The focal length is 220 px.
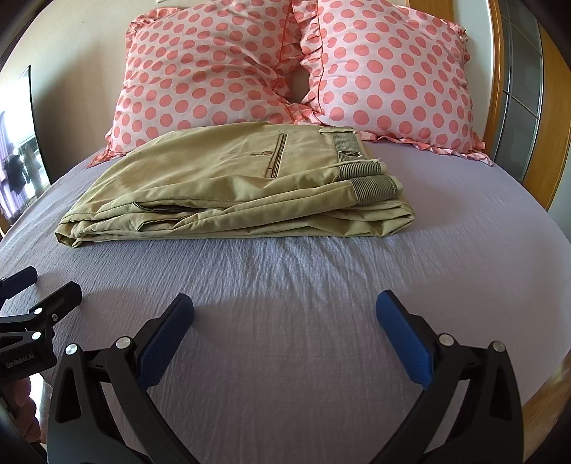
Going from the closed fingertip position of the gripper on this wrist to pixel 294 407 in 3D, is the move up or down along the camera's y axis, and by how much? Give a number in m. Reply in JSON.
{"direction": "down", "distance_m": 0.038}

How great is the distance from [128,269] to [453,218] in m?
0.283

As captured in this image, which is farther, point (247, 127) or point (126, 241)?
point (247, 127)

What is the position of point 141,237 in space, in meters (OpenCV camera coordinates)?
(-0.113, 0.004, 0.146)

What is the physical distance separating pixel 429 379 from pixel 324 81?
0.450m

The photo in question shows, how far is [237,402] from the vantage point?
7.3 cm

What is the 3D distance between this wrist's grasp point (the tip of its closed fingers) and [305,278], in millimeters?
15

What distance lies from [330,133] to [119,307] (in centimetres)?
29.9

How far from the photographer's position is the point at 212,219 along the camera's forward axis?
0.132 m

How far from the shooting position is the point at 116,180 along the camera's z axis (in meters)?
0.180

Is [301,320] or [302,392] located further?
[301,320]

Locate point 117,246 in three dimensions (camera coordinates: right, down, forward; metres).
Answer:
(-0.143, 0.012, 0.146)

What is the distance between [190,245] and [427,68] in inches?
18.67

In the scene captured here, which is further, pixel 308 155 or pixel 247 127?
pixel 247 127

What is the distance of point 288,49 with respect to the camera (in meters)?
0.366

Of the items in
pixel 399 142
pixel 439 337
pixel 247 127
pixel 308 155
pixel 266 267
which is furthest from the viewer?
pixel 399 142

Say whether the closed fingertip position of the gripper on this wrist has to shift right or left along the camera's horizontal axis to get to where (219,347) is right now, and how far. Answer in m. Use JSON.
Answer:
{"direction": "left", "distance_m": 0.033}

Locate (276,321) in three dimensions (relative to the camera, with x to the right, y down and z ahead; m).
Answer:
(-0.005, 0.045, 0.105)

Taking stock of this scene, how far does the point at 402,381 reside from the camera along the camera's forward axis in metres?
0.075

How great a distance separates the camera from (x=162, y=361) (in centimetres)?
6.7

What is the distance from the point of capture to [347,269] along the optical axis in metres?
0.129

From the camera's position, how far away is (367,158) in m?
0.203

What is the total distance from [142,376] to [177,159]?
230 millimetres

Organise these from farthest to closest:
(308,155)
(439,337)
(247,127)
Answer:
(247,127)
(308,155)
(439,337)

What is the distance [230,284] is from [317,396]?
78mm

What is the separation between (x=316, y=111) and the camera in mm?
386

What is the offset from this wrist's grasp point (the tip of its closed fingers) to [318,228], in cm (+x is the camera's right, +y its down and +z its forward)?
(2.1, -3.9, 1.5)
